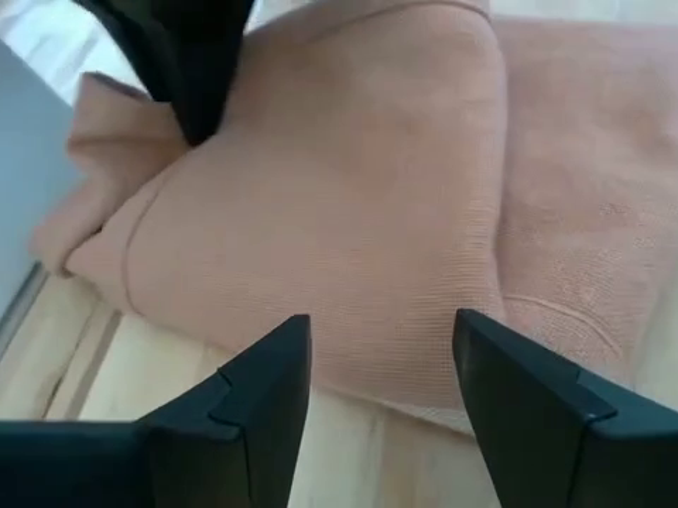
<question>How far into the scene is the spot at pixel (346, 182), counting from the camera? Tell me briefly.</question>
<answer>Somewhere near 15.7 cm.</answer>
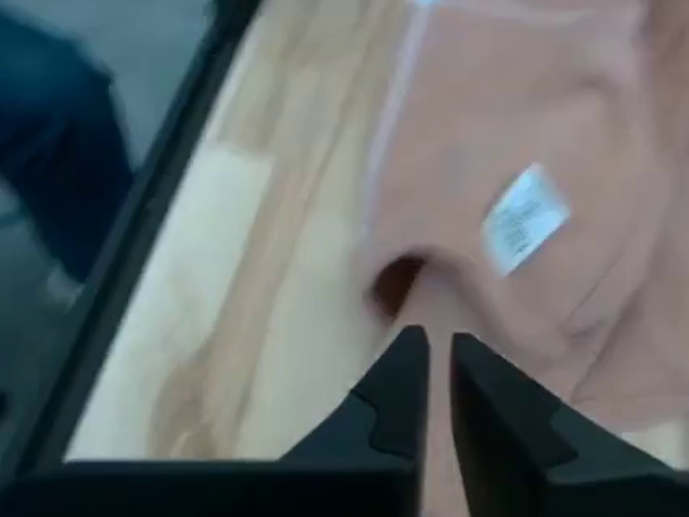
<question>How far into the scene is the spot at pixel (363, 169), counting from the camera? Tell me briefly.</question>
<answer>Somewhere near 24.5 cm.</answer>
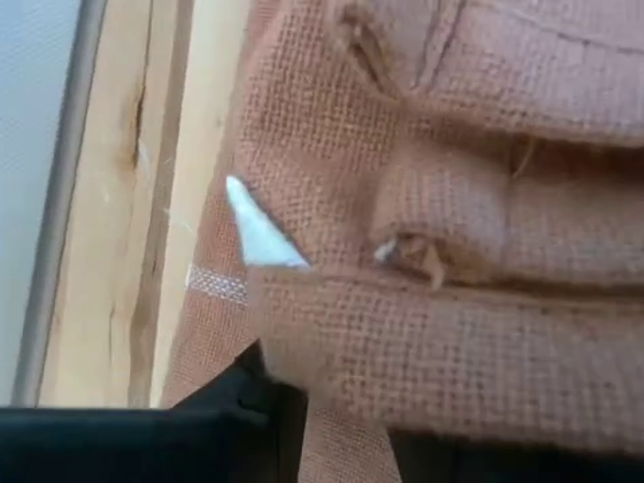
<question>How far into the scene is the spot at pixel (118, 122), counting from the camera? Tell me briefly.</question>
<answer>Somewhere near 14.2 cm.</answer>
